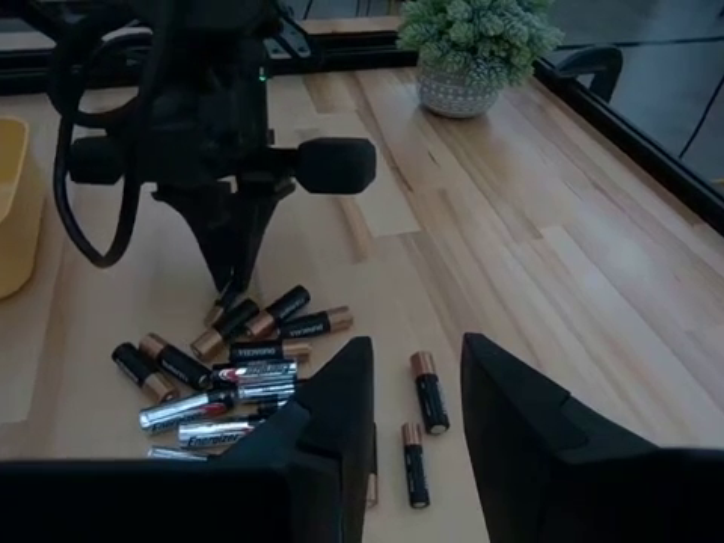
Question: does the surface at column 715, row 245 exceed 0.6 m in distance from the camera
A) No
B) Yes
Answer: A)

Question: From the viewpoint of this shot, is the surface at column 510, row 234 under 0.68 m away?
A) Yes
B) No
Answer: A)

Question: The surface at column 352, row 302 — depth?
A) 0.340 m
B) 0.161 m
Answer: A)

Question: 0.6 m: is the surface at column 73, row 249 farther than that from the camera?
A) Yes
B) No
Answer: B)

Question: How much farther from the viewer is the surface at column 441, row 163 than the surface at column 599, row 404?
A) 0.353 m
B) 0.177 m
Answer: B)

